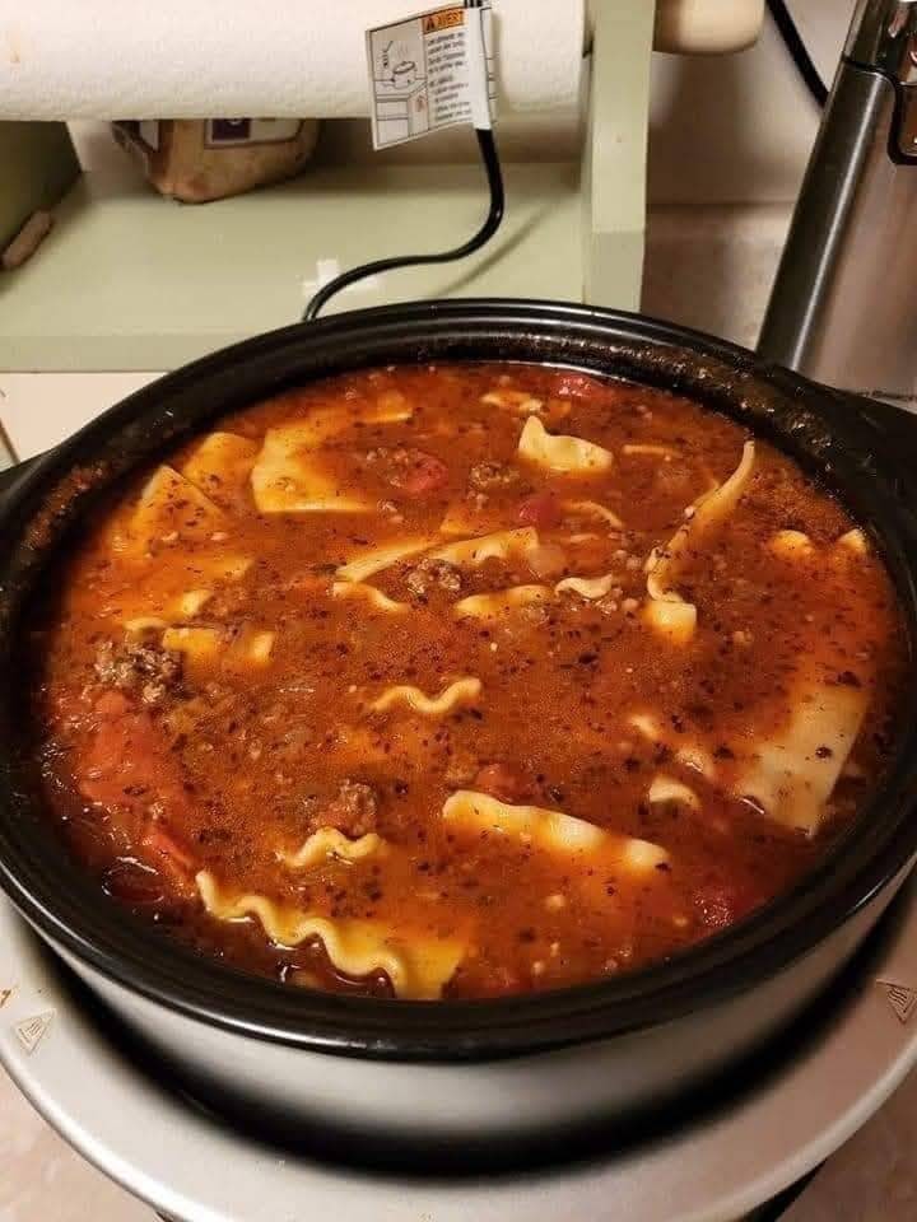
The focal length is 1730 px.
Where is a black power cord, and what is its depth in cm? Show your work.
Pixel: (441, 257)
Opposite edges: (303, 321), (502, 181)
Apparent size = √((502 - 303)² + (321 - 181)²) = 243 px
True size ≈ 9.5 cm
Depth = focal length × true size / apparent size = 1730 × 9.5 / 243 = 67.6 cm
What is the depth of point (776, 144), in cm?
73.7
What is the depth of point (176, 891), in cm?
42.0
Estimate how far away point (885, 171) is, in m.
0.611
